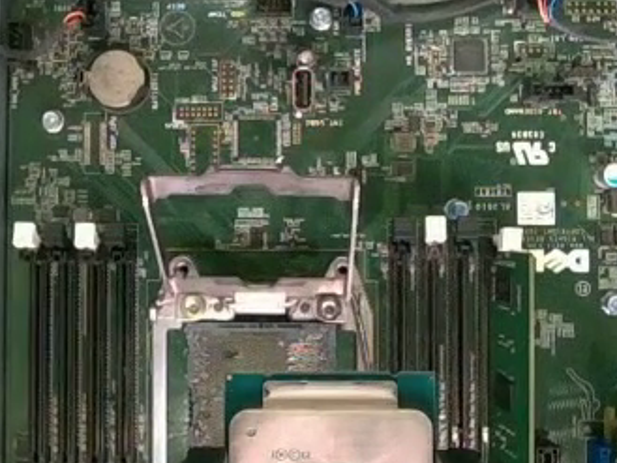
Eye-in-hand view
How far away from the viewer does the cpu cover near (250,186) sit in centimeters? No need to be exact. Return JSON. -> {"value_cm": 26}
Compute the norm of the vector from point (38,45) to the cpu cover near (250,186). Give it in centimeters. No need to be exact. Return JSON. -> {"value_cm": 9}
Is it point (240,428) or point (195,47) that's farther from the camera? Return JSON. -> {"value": "point (195,47)"}
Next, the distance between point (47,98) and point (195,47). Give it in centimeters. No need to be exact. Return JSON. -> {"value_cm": 6}
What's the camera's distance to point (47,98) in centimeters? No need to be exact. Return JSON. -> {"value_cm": 26}
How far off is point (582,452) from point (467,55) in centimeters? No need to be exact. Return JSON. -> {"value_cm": 14}
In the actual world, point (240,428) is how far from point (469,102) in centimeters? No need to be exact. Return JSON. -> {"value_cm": 15}
